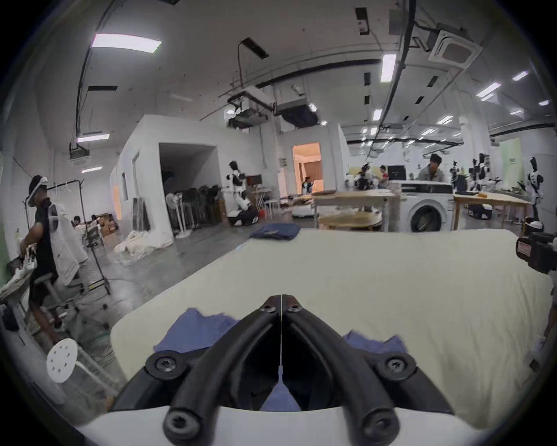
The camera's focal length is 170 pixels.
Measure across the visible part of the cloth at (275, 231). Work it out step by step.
Physical size ≈ 27.4 cm
Edges: (255, 231), (298, 232)
Apparent size = √((298 − 255)² + (232 − 231)²) = 43 px
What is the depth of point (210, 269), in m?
0.645
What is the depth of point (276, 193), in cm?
626.1
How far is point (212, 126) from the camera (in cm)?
424.6
